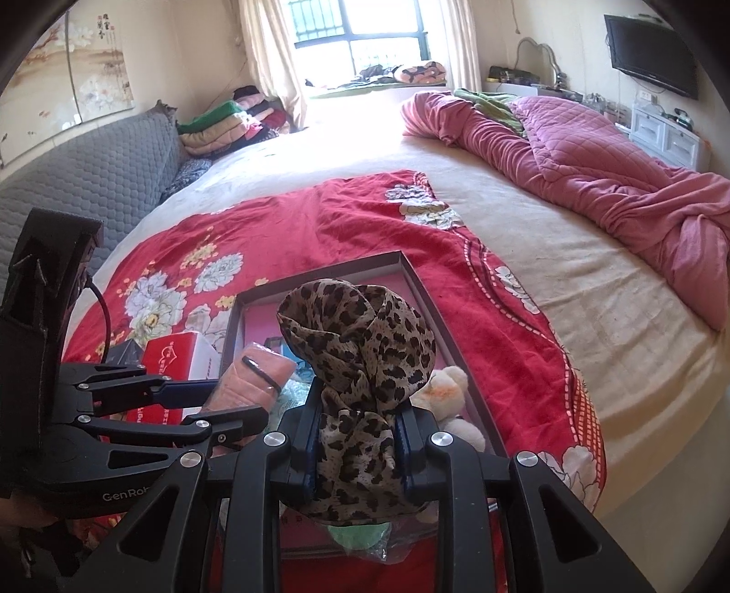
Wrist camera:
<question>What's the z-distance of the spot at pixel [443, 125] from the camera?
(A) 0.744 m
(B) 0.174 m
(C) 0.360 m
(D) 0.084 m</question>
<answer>(A)</answer>
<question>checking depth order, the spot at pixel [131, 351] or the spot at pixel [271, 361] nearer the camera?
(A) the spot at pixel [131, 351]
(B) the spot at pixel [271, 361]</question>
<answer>(B)</answer>
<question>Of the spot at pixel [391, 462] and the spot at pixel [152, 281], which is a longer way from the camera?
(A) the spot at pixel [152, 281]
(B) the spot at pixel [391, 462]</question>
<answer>(A)</answer>
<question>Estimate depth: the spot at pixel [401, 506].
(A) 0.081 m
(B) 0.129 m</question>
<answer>(A)</answer>
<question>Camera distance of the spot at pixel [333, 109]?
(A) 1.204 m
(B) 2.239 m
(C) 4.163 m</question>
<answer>(B)</answer>
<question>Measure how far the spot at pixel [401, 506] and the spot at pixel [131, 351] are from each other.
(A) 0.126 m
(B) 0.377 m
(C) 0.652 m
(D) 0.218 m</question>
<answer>(B)</answer>
